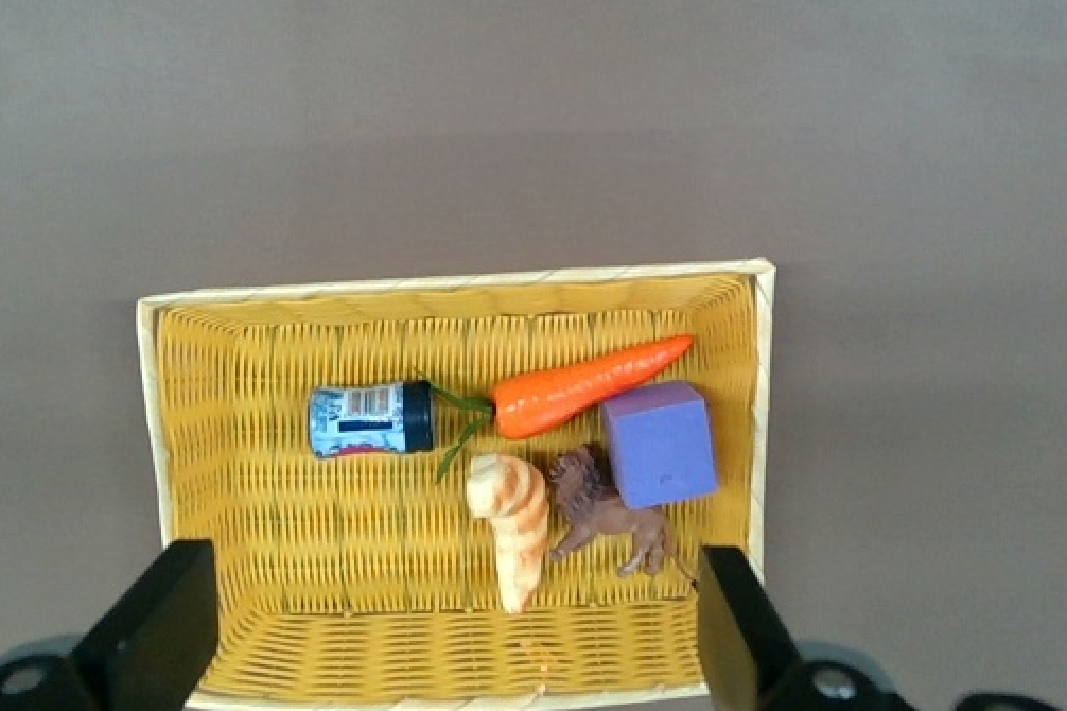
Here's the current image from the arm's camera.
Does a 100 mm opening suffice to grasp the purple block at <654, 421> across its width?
yes
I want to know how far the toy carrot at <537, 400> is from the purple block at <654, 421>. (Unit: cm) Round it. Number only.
8
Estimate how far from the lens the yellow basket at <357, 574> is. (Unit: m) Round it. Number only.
0.59
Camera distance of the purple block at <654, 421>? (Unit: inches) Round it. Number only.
20
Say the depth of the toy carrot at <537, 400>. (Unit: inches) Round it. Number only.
21
